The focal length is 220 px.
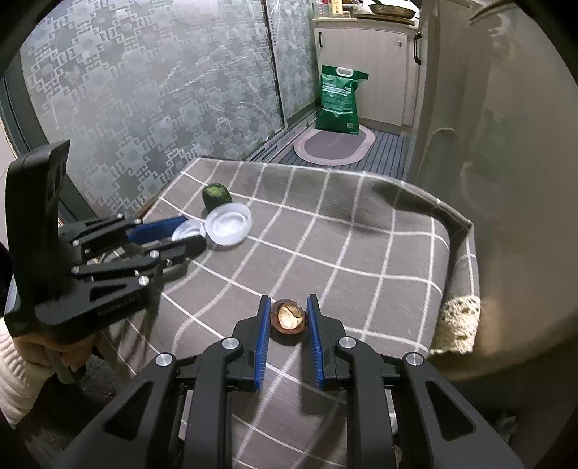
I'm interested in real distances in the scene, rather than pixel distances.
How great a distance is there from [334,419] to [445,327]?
0.09 metres

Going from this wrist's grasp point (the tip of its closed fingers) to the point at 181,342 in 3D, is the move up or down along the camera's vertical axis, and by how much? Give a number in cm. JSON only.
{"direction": "down", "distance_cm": 2.3}

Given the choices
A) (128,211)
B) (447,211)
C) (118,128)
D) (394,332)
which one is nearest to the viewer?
(394,332)

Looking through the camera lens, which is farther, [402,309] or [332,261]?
[332,261]

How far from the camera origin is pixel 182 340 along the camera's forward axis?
112 mm

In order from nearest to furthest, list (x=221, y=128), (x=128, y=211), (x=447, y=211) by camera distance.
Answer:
(x=447, y=211) < (x=128, y=211) < (x=221, y=128)

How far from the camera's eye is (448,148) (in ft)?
1.08

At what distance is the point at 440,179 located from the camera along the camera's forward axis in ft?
1.27

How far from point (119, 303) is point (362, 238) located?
16.6cm

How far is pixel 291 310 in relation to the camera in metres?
0.12

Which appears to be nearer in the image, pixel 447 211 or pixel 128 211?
pixel 447 211

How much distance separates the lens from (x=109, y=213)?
0.42m

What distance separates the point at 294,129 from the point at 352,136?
335 millimetres

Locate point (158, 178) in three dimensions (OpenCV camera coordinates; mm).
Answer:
(-367, -185, 529)

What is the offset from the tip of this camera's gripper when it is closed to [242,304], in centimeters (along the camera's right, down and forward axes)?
(-3.1, 0.3, 1.0)

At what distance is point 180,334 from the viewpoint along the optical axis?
114 millimetres

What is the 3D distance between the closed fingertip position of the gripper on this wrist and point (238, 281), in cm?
4.4

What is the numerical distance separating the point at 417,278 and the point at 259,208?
0.464ft

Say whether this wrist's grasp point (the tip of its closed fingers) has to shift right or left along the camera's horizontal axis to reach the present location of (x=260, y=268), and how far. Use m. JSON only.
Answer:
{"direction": "left", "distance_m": 0.021}

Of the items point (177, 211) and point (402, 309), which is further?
point (177, 211)

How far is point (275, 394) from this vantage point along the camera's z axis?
0.09 metres

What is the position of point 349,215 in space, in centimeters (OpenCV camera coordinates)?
(4.8, -2.2, 16.6)

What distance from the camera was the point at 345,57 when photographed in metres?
0.89

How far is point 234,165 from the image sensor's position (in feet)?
0.73

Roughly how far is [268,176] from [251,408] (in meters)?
0.19

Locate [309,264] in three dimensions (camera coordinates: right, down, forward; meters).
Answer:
(0.015, 0.015, 0.155)

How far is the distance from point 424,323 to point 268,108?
98.7cm
